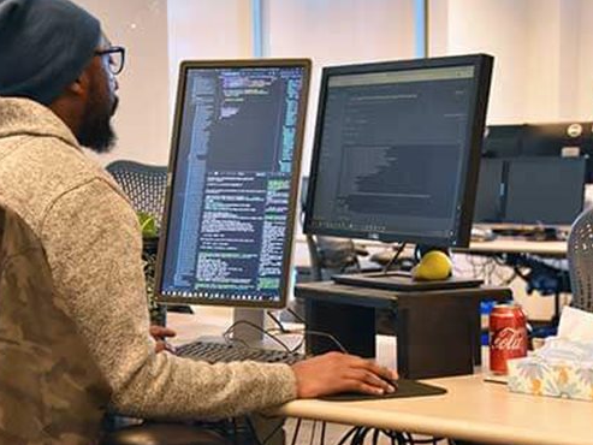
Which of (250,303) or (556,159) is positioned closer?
(250,303)

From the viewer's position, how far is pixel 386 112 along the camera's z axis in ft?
6.46

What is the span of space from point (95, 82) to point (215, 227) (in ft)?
1.32

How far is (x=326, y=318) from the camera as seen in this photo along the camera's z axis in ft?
6.57

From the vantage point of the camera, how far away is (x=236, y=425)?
209cm

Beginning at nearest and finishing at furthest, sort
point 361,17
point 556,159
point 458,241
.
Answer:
1. point 458,241
2. point 556,159
3. point 361,17

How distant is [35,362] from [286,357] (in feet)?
1.91

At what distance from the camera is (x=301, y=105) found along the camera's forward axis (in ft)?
6.52

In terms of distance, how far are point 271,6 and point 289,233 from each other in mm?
5289

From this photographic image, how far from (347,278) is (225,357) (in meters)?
0.28

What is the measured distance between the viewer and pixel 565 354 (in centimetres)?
161

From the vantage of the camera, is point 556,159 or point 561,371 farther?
point 556,159

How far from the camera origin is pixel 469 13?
6.69 meters

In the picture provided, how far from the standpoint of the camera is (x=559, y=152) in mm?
5409

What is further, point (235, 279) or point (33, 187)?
point (235, 279)

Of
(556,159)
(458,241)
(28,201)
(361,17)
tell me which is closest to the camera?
(28,201)

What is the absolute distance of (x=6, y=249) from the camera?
4.45ft

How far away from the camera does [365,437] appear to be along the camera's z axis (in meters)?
2.16

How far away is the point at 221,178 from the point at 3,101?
524 mm

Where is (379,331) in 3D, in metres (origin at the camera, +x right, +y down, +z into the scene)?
(0.17, 0.22, 2.19)

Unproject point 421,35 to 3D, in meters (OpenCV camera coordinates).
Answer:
(0.76, -1.14, 6.68)

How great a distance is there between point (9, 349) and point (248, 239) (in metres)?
0.71

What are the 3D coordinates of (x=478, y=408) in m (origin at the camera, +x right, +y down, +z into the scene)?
(0.25, 0.26, 1.51)
